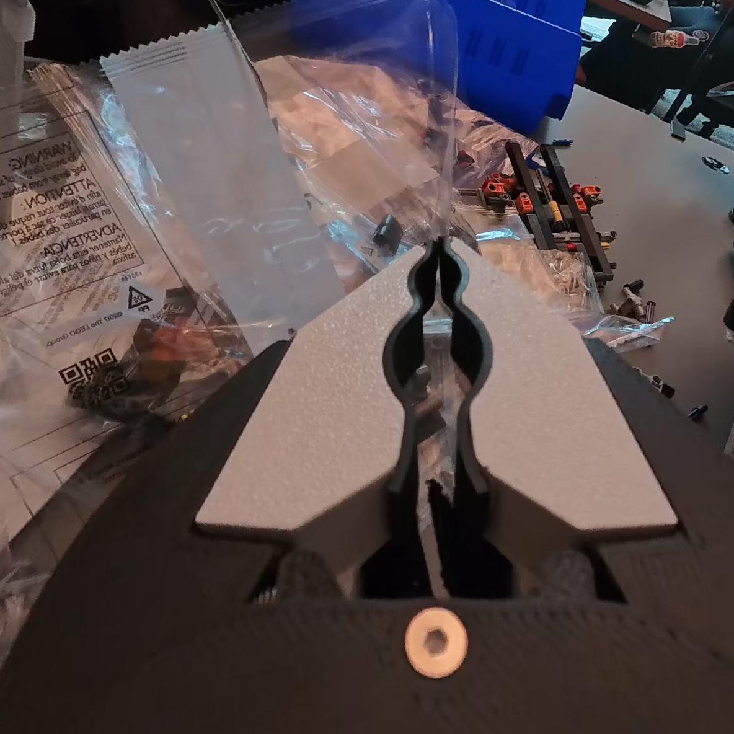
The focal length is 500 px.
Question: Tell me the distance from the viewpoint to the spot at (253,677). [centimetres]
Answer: 5.4

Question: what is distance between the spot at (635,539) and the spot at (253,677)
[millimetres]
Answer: 45

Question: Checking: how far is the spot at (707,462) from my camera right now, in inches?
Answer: 2.7

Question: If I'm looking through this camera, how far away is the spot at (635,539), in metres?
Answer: 0.062

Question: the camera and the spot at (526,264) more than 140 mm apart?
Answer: Yes.

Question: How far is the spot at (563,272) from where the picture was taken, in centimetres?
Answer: 31.0

